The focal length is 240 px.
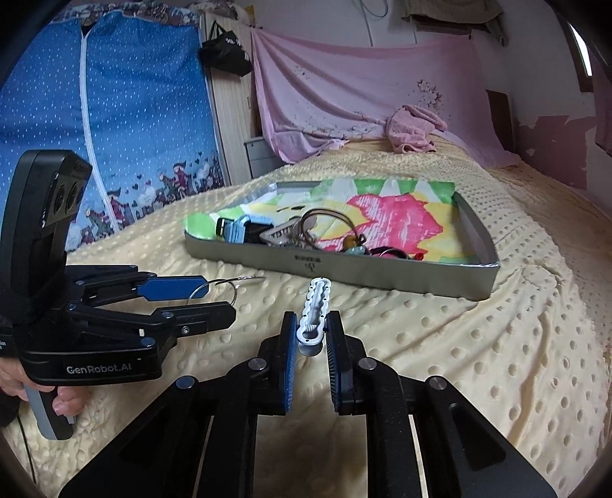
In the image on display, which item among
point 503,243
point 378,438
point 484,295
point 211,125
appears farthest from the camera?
point 211,125

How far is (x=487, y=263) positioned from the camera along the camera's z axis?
16.7 cm

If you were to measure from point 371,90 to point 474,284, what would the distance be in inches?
64.32

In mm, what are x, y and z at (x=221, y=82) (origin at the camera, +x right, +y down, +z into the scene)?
(-547, -1114, 1114)

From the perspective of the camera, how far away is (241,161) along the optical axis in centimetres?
144.5

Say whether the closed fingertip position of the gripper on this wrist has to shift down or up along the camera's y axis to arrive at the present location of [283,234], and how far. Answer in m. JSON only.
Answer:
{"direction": "up", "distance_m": 0.060}

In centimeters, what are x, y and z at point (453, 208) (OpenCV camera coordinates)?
(22.4, -7.7, 30.7)

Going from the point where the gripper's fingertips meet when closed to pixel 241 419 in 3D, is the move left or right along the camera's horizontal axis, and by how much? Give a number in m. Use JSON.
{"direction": "left", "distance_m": 0.019}

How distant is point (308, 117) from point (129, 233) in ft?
4.382

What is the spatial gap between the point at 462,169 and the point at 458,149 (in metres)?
0.460

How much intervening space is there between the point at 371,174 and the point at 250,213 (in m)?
0.374

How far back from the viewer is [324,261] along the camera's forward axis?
19.5cm

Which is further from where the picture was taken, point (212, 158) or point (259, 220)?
point (212, 158)

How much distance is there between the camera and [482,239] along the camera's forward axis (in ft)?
0.646

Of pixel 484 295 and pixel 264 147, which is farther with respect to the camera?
pixel 264 147

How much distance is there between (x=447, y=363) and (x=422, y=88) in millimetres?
1741

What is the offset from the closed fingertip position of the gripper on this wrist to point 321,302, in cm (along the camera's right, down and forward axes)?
(0.6, -1.2, 0.1)

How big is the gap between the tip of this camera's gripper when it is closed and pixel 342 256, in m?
0.073

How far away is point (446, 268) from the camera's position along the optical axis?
0.154 meters

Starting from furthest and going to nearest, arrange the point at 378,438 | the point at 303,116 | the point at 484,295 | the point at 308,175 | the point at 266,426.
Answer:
the point at 303,116 > the point at 308,175 > the point at 484,295 > the point at 266,426 > the point at 378,438

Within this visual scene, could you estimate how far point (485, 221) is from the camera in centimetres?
27.8

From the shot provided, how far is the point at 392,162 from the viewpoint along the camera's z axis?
2.482ft

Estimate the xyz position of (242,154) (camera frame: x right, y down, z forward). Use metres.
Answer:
(-0.442, -0.703, 1.438)

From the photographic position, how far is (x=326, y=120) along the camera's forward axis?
1.286m

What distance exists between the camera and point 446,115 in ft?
3.788

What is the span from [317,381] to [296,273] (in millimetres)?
108

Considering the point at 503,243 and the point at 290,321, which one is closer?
the point at 290,321
